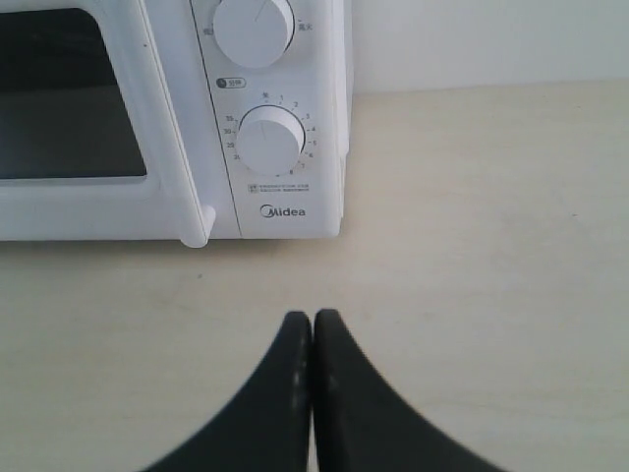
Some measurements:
Can you estimate how far pixel (258, 390) is from pixel (520, 354) (m)? Just the number.
Answer:
0.278
Is pixel (297, 56) more in the foreground than pixel (320, 292)?
Answer:
Yes.
depth of pixel (553, 417)
Measure in m. Just the number.
Answer:
0.276
What's the depth of pixel (214, 371) in this frame (m)? Just the number.
Answer:
0.320
